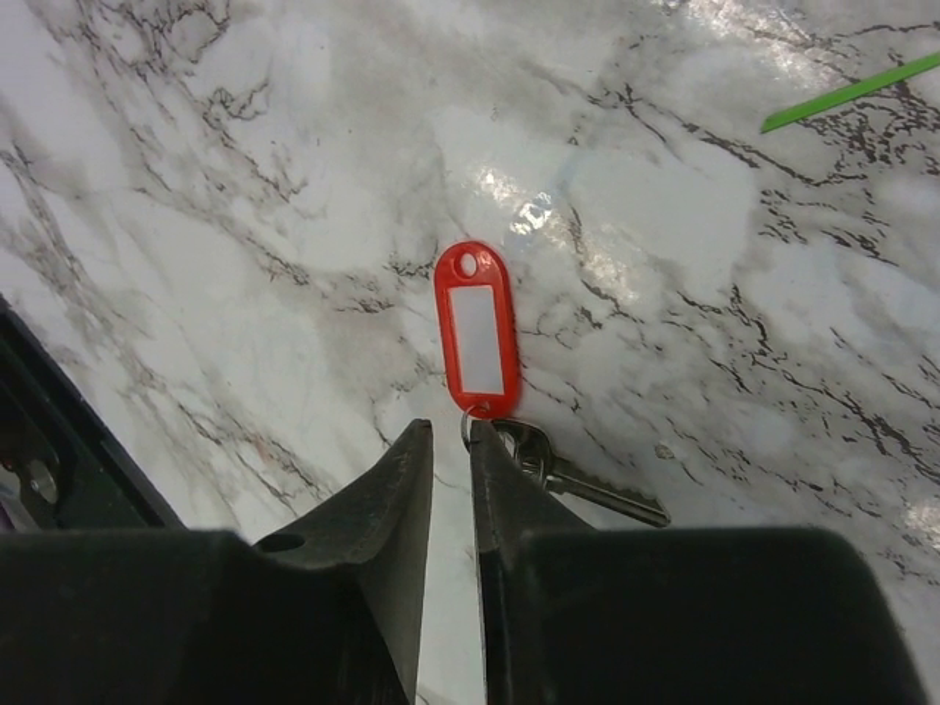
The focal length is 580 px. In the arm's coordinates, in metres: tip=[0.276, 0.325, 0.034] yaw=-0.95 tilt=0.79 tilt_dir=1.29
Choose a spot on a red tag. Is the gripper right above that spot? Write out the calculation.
Red tag: pixel (472, 279)
Spot straight below the gripper: (484, 410)
Gap right in the image ≈ -0.003 m
Gap up in the image ≈ 0.037 m
Image right, in the arm's axes = (cos(yaw), sin(yaw)) = (cos(-0.95), sin(-0.95)) = (0.582, -0.813)
Image up, in the arm's axes = (-sin(yaw), cos(yaw)) = (0.813, 0.582)
Move = gap right × image right + gap up × image up = -0.003 × (0.582, -0.813) + 0.037 × (0.813, 0.582) = (0.028, 0.024) m
New position = tip + move = (0.276, 0.325) + (0.028, 0.024) = (0.304, 0.349) m
Distance to move = √(0.028² + 0.024²) = 0.037 m
Lined up (within 0.02 m)? 0.037 ≥ 0.02, so no
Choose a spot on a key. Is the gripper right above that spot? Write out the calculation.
Key: pixel (555, 473)
Spot straight below the gripper: (484, 410)
Gap right in the image ≈ 0.021 m
Gap up in the image ≈ -0.016 m
Image right, in the arm's axes = (cos(yaw), sin(yaw)) = (cos(-0.95), sin(-0.95)) = (0.582, -0.813)
Image up, in the arm's axes = (-sin(yaw), cos(yaw)) = (0.813, 0.582)
Move = gap right × image right + gap up × image up = 0.021 × (0.582, -0.813) + (-0.016) × (0.813, 0.582) = (-0.001, -0.026) m
New position = tip + move = (0.276, 0.325) + (-0.001, -0.026) = (0.275, 0.299) m
Distance to move = √((-0.001)² + (-0.026)²) = 0.026 m
Lined up (within 0.02 m)? 0.026 ≥ 0.02, so no
